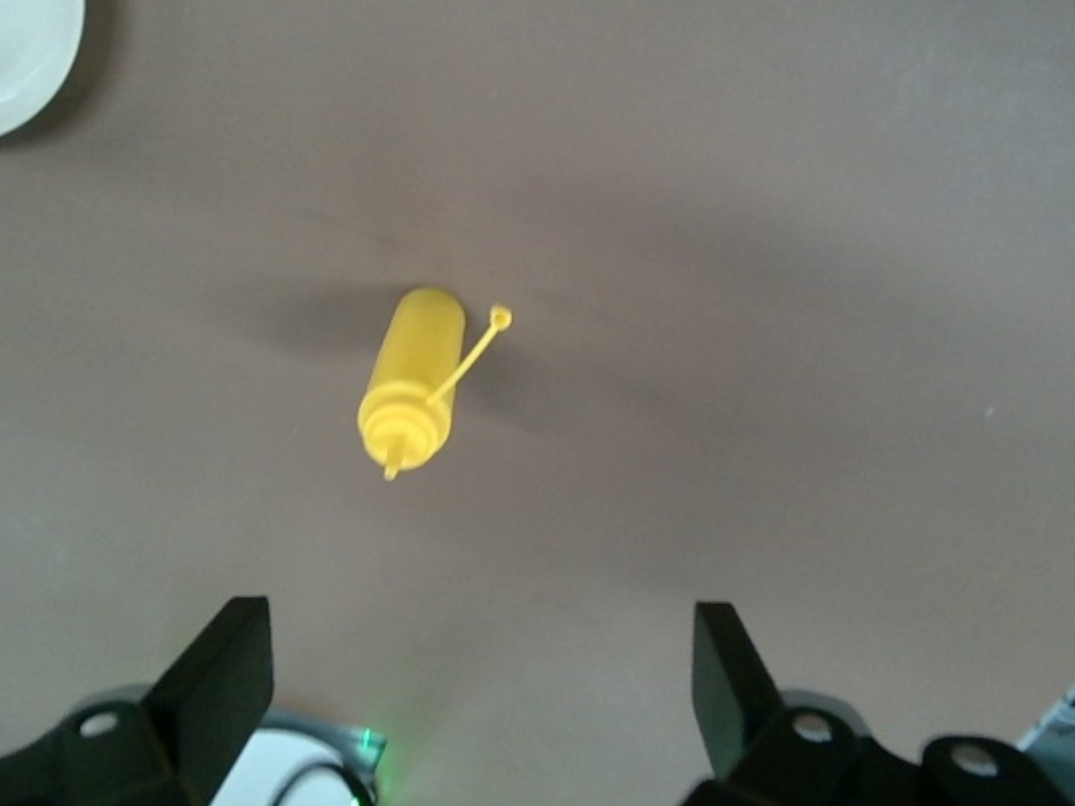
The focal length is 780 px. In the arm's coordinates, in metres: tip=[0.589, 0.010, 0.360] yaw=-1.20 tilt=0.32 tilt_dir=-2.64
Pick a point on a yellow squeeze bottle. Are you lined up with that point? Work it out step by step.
Yellow squeeze bottle: pixel (404, 414)
Where the gripper would land: (492, 200)
Gap right in the image: about -0.044 m
Gap up in the image: about -0.067 m
Image right, in the arm's axes = (cos(yaw), sin(yaw)) = (cos(-1.20), sin(-1.20)) = (0.362, -0.932)
Image up, in the arm's axes = (-sin(yaw), cos(yaw)) = (0.932, 0.362)
Move = gap right * image right + gap up * image up = -0.044 * (0.362, -0.932) + (-0.067) * (0.932, 0.362) = (-0.078, 0.017) m
New position = tip + move = (0.589, 0.010) + (-0.078, 0.017) = (0.511, 0.027) m
Length of the move = sqrt((-0.078)^2 + 0.017^2) = 0.080 m
Lined up (within 0.02 m)? 0.080 >= 0.02, so no
